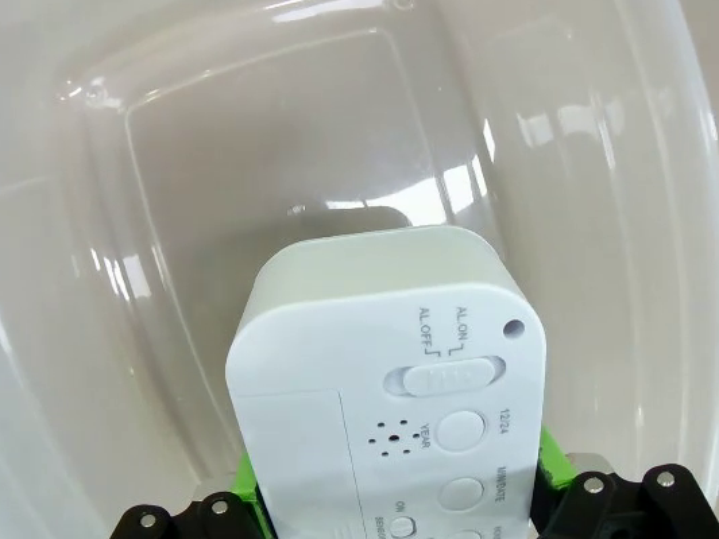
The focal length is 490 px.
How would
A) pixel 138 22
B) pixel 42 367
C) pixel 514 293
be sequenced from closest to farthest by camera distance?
1. pixel 514 293
2. pixel 138 22
3. pixel 42 367

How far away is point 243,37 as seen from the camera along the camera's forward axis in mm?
176

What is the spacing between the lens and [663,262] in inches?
8.35

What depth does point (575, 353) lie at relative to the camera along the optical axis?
21.6 cm

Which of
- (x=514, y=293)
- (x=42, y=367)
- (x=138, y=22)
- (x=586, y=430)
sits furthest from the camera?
(x=586, y=430)

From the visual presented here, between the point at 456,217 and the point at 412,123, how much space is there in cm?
4.3

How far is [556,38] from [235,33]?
0.447ft

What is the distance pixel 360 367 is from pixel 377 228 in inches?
4.22

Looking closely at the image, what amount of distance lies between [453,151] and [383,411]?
0.126 meters

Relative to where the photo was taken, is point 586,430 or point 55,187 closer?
point 55,187

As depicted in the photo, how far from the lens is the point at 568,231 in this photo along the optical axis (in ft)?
0.668

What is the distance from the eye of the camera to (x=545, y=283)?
0.207 m

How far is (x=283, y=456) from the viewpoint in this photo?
0.340 ft

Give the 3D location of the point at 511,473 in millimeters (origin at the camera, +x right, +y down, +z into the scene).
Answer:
(37, 49, 107)

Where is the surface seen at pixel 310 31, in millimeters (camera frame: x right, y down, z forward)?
(-19, -95, 179)

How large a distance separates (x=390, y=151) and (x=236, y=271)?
0.078 m

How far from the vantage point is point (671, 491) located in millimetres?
84

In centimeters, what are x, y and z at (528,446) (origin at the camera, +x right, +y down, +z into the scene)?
(4.0, 4.1, 10.5)

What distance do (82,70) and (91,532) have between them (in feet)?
0.755

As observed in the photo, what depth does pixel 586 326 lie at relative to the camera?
0.214 m

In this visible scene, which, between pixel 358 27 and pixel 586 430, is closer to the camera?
pixel 358 27

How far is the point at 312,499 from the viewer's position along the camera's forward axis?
10.8 cm
